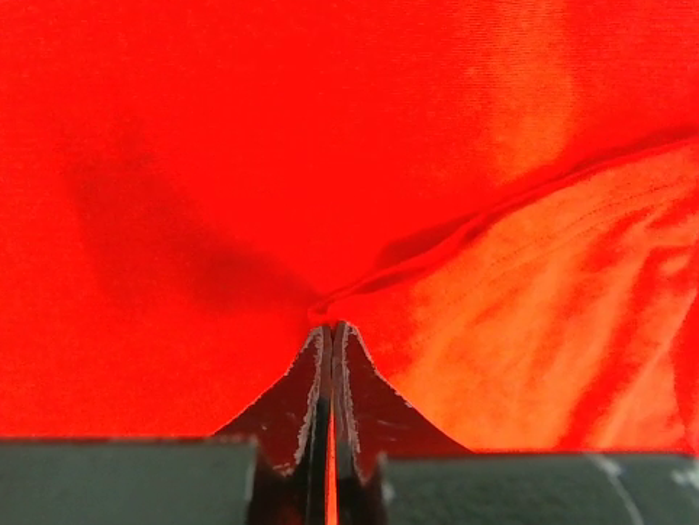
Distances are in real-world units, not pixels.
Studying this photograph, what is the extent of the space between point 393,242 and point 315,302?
28mm

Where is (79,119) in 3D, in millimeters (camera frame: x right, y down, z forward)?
(-57, -30, 117)

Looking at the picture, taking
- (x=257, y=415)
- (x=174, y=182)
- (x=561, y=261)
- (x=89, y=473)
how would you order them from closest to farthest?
(x=89, y=473) → (x=257, y=415) → (x=174, y=182) → (x=561, y=261)

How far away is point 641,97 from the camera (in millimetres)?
189

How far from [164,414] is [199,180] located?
60 mm

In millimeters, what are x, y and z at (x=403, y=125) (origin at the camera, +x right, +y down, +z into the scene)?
(15, -37, 153)

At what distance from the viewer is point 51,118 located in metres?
0.115

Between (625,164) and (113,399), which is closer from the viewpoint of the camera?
(113,399)

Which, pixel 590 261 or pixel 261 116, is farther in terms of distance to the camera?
pixel 590 261

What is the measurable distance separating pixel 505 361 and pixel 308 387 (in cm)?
11.9

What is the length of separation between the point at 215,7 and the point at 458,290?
0.341 feet

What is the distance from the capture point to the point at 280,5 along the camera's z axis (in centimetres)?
13.0

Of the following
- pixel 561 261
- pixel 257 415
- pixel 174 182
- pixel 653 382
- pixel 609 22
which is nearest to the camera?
pixel 257 415

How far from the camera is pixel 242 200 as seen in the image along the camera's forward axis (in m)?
0.139

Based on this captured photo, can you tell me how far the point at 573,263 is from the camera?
0.198 metres

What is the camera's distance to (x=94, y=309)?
12.9 centimetres

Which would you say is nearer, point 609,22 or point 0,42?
point 0,42

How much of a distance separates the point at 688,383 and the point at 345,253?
0.192m

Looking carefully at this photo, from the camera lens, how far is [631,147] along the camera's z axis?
0.195m

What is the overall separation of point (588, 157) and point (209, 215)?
0.125 meters

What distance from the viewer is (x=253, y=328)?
0.489 ft

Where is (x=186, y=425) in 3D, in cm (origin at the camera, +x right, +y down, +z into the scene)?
(-4.3, 4.3, 14.7)

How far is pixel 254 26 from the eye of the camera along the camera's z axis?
129mm
